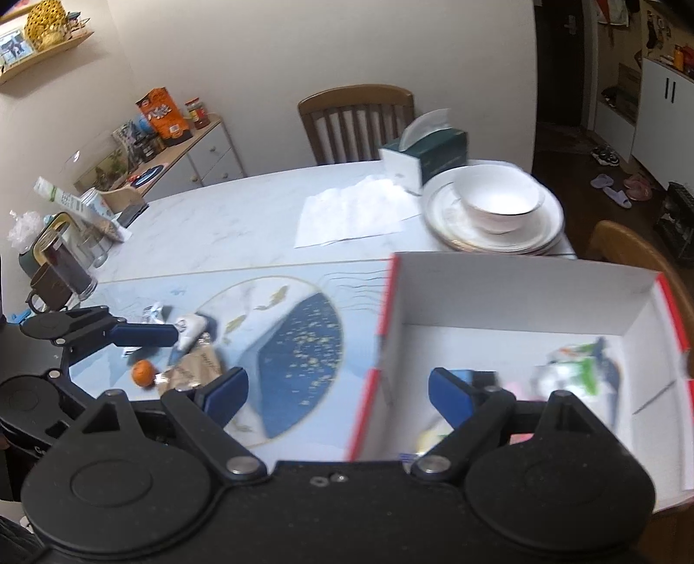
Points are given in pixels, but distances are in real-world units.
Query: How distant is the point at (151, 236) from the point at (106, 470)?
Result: About 73.1 cm.
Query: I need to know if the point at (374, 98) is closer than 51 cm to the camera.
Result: No.
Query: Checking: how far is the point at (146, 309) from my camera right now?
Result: About 45.7 cm.
